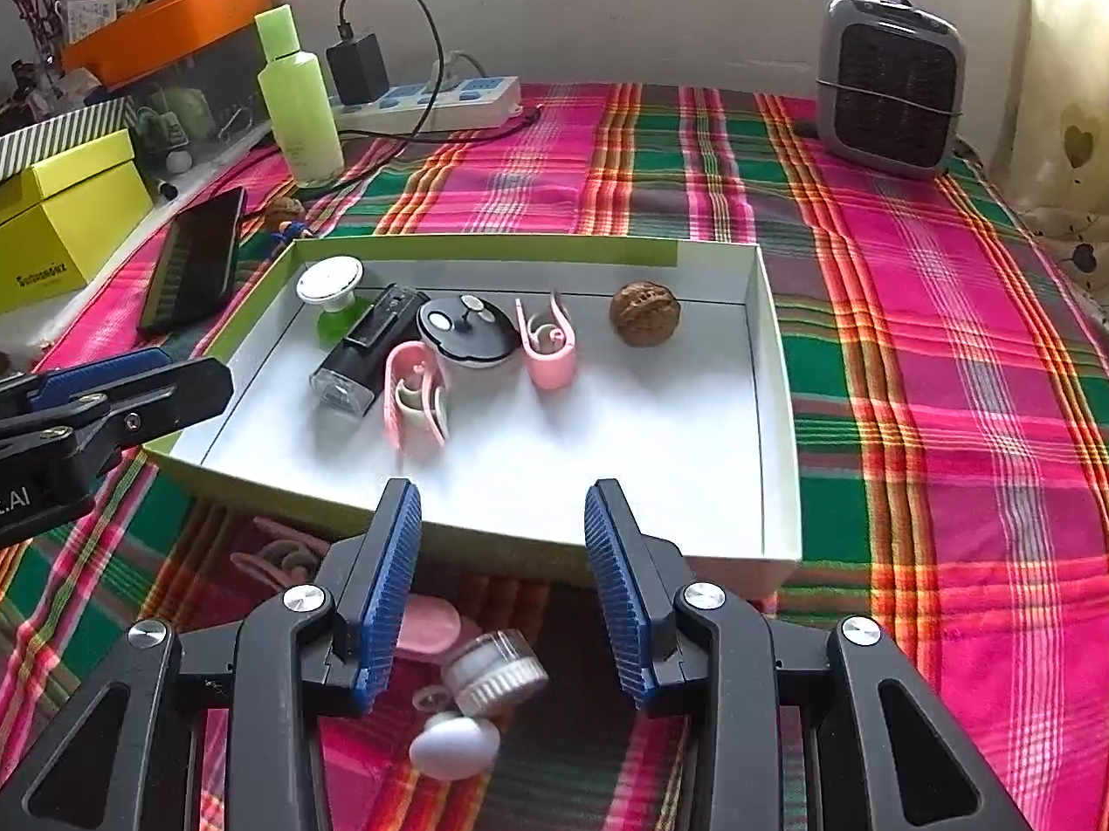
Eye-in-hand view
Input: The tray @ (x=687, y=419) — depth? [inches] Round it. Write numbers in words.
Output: eight inches
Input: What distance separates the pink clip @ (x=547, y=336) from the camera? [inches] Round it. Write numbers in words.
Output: nine inches
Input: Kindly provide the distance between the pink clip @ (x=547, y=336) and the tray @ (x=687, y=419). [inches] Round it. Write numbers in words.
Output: three inches
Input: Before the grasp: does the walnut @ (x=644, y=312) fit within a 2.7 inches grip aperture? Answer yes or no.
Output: yes
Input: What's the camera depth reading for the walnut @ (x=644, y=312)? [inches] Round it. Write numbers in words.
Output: eight inches
